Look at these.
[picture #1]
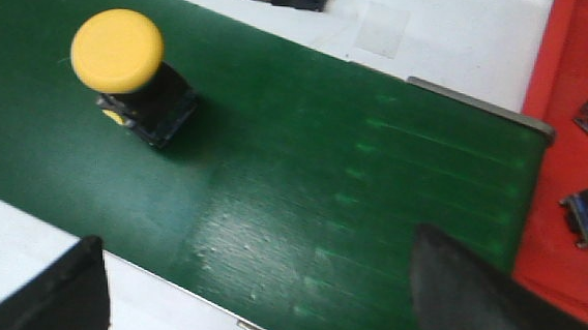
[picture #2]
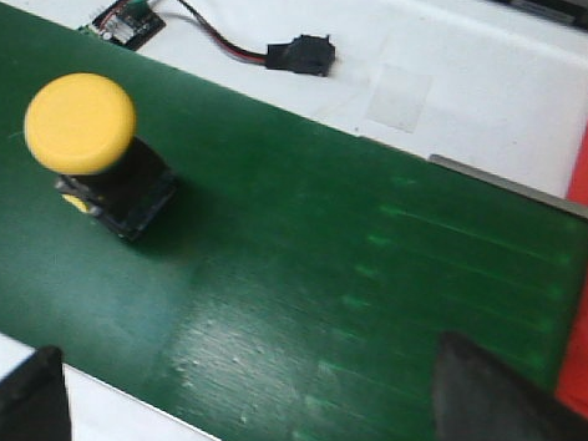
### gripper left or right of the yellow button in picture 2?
right

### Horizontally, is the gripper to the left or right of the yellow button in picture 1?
right

